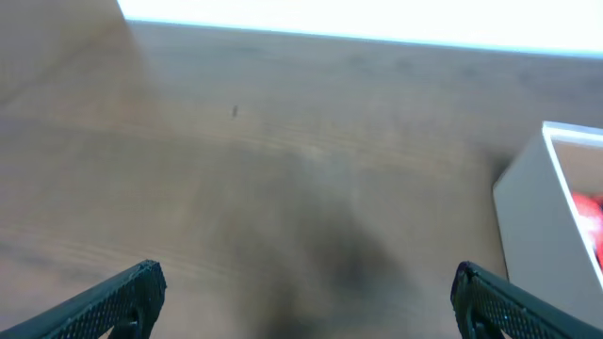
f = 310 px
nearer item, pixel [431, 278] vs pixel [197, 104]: pixel [431, 278]
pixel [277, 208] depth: 34.2 centimeters
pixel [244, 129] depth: 42.8 centimeters
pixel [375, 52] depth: 56.8 centimeters
